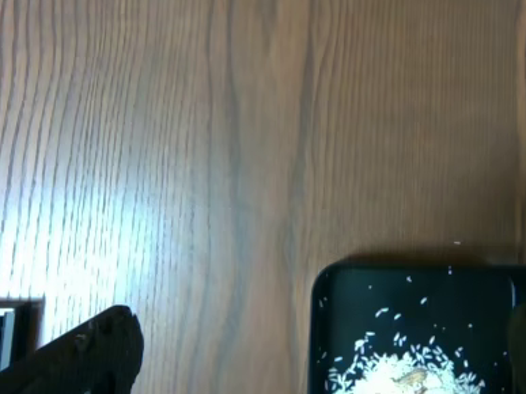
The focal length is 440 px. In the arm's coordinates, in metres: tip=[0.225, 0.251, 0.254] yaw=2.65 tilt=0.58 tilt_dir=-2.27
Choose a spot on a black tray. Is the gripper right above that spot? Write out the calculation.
Black tray: pixel (473, 294)
Spot straight below the gripper: (273, 249)
Error right in the picture: about 0.168 m
Error up in the picture: about -0.036 m
Picture right, in the arm's axes = (cos(yaw), sin(yaw)) = (cos(2.65), sin(2.65)) = (-0.882, 0.472)
Picture up, in the arm's axes = (-sin(yaw), cos(yaw)) = (-0.472, -0.882)
Move = error right * picture right + error up * picture up = 0.168 * (-0.882, 0.472) + (-0.036) * (-0.472, -0.882) = (-0.131, 0.111) m
Target = tip + move = (0.225, 0.251) + (-0.131, 0.111) = (0.094, 0.362) m
Length of the move = sqrt((-0.131)^2 + 0.111^2) = 0.172 m
Lined up (within 0.02 m)? 0.172 >= 0.02, so no
